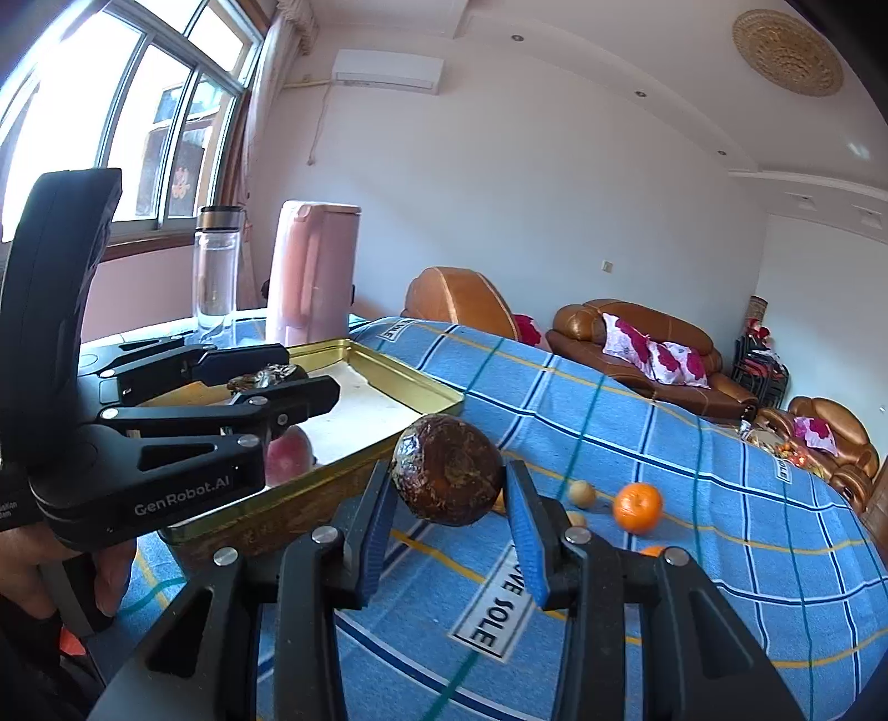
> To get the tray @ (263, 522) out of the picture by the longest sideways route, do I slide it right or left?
Right
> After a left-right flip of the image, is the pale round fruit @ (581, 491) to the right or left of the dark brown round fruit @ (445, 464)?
Left
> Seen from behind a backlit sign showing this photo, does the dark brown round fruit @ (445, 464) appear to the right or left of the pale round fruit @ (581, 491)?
Right
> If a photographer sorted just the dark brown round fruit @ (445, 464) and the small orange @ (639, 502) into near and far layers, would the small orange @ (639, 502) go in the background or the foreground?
The background
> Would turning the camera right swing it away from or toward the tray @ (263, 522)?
Away from
